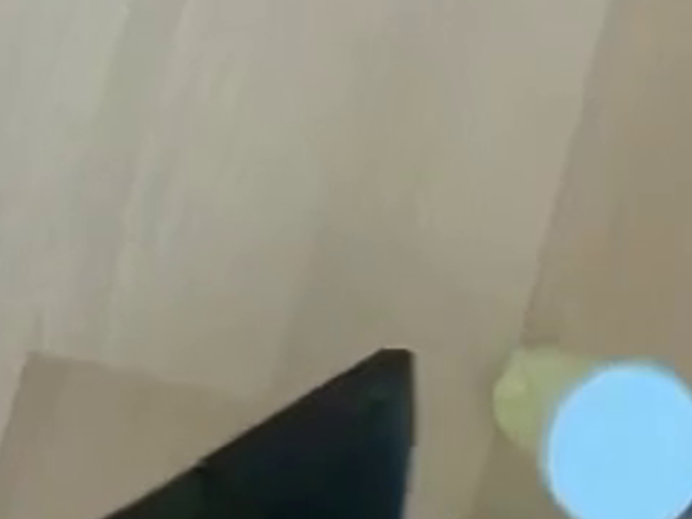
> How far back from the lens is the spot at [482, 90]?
20.4 cm.
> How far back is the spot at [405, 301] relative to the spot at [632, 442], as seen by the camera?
The spot at [405, 301] is 6.4 cm farther back.
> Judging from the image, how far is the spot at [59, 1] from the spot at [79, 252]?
Close to 5.1 cm.
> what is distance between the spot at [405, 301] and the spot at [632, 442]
About 7.4 cm, straight-line.
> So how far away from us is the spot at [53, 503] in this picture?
Roughly 20.2 cm.
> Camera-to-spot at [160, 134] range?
20.3 cm, roughly.
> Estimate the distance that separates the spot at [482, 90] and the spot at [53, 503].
About 12.2 cm apart.
